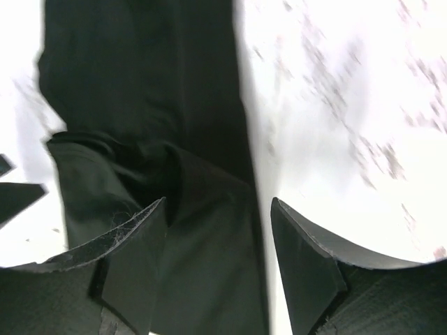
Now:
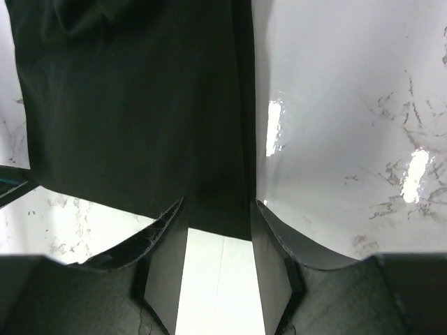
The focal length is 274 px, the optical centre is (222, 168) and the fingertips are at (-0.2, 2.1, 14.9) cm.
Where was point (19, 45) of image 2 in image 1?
[71, 201]
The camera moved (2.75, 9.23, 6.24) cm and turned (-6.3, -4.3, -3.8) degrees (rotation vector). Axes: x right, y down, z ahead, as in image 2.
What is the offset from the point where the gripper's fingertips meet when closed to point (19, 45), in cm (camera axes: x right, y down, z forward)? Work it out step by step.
Match in image 1: (71, 201)
Lens distortion: small
Without the rotation = (71, 201) rotated by (6.3, 4.3, 3.8) degrees = (97, 161)
Shift in y = 161 − 45 = 116 px
Pixels from centre = 161 − 168 = -7 px
Depth = (focal length × move down − pixels from centre × move ahead) ÷ shift = (274 × 9.23 − (-7) × 6.24) ÷ 116 = (2529.02 − (-43.68)) ÷ 116 = 2572.7 ÷ 116 = 22.2 cm
Right of the camera ≈ -16.6 cm
Down from the camera ≈ -10.1 cm
From the fingertips = (right, down, depth) − fingertips = (-16.6, -10.1, 22.2) − (-0.2, 2.1, 14.9) = (-16.4, -12.2, 7.3) cm
Between the fingers? no
